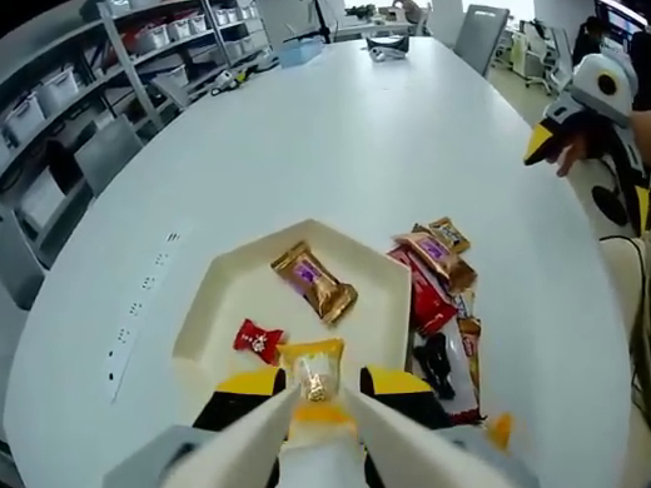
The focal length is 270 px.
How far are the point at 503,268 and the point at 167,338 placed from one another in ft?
1.177

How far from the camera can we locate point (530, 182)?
27.6cm

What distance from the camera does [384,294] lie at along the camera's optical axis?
0.715 feet

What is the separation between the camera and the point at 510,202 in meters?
0.262

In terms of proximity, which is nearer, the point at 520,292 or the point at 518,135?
the point at 520,292

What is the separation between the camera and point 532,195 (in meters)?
0.261

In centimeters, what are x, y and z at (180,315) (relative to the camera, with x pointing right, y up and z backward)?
(-16.2, -8.0, -25.8)

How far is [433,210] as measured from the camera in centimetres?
27.8

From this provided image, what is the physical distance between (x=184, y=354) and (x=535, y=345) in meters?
0.312

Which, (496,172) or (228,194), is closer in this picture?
(496,172)

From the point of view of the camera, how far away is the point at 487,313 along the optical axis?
0.192 meters

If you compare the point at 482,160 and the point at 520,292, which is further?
the point at 482,160

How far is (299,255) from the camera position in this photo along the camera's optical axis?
0.250 metres

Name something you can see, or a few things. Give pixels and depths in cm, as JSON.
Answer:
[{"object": "small red candy", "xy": [254, 340], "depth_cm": 20.7}, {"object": "gold-wrapped bar", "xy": [313, 283], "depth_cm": 22.6}, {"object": "yellow snack packet", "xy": [311, 369], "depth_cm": 17.2}, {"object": "cream hexagonal tray", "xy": [213, 315], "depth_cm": 23.8}]

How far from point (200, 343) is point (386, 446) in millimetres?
213

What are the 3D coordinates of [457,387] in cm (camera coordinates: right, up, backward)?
(9.5, -10.1, -15.1)

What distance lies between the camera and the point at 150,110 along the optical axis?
164.0 centimetres

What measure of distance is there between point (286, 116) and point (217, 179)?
23.3 centimetres
